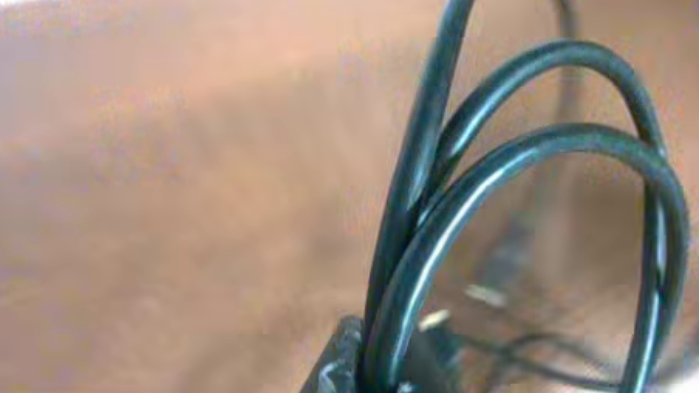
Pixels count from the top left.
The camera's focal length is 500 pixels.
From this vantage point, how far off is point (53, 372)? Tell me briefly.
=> Point (53, 372) has a depth from the camera of 28 centimeters.
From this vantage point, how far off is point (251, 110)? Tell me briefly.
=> Point (251, 110) has a depth from the camera of 37 centimeters.
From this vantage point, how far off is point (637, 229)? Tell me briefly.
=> Point (637, 229) has a depth from the camera of 38 centimeters.
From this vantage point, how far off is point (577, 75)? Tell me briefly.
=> Point (577, 75) has a depth from the camera of 44 centimeters.
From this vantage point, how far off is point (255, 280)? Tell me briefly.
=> Point (255, 280) has a depth from the camera of 32 centimeters.
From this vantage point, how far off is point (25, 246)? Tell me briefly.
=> Point (25, 246) has a depth from the camera of 31 centimeters.
